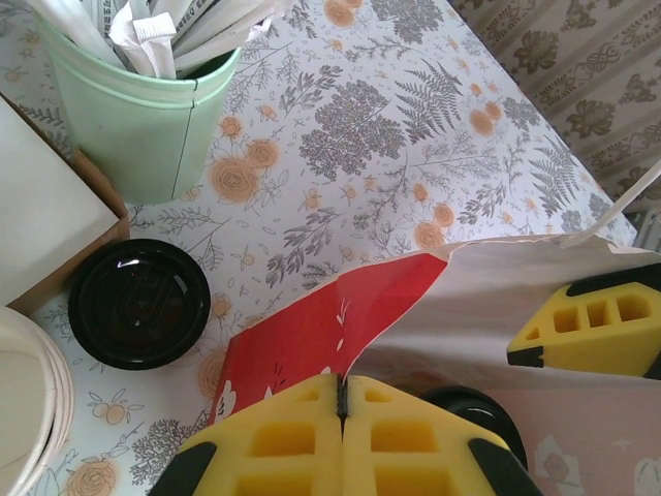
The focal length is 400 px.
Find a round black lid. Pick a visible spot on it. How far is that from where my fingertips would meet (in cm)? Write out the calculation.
Where the fingertips would meet: pixel (341, 395), depth ≈ 9.4 cm
Round black lid: pixel (140, 299), depth ≈ 29.1 cm
Ahead = object depth − fingertip depth = 29.1 − 9.4 = 19.7 cm
Right of the fingertips ≈ -14.2 cm
Down from the fingertips ≈ 0.2 cm
Distance = √(ahead² + right² + down²) = √(19.7² + (-14.2)² + 0.2²) = 24.3 cm
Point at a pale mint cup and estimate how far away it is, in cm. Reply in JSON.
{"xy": [146, 129], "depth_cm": 23.8}
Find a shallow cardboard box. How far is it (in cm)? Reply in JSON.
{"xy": [54, 283], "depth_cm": 25.5}
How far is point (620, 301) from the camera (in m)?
0.158
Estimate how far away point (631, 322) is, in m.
0.150
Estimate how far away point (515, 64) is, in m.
0.676
